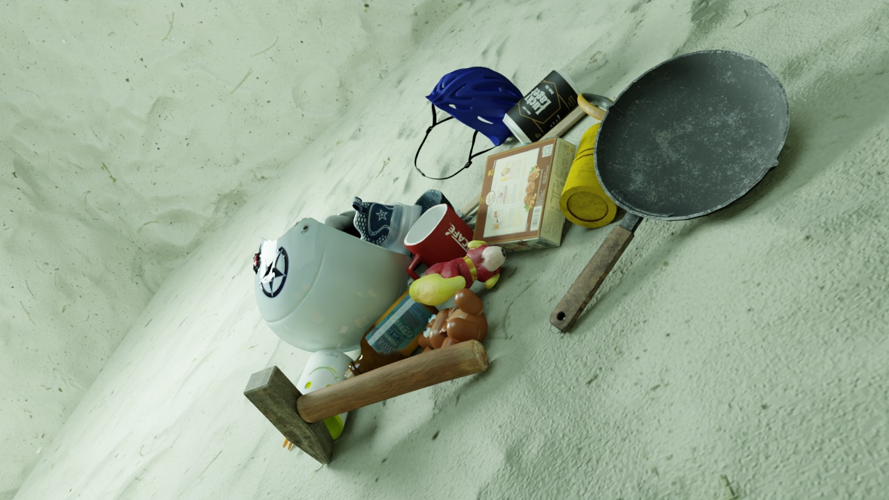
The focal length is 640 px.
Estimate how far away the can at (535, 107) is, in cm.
110.4
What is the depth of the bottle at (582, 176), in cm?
81.9
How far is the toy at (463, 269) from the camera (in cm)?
86.1
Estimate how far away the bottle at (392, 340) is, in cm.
89.9
